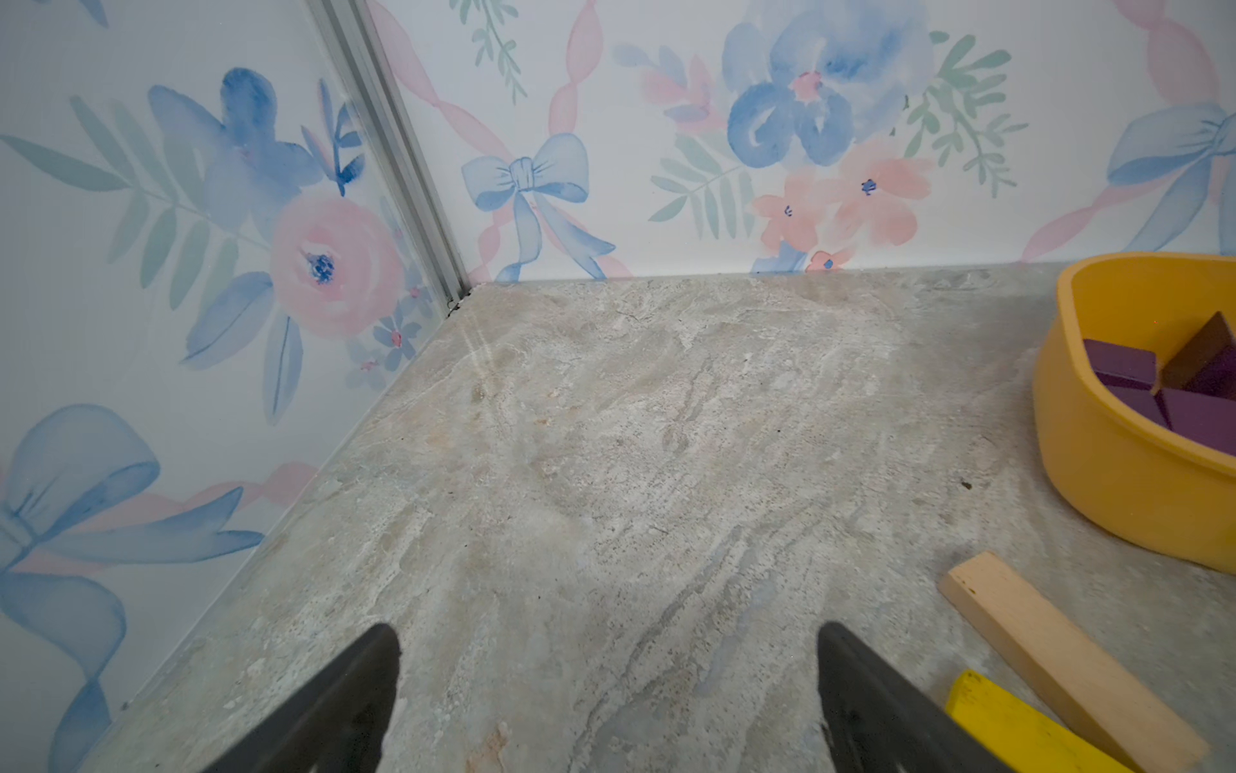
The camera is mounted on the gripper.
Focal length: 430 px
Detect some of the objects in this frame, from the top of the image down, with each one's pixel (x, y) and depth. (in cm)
- wooden block: [1094, 696]; 15.4 cm
- yellow block: [1021, 737]; 14.9 cm

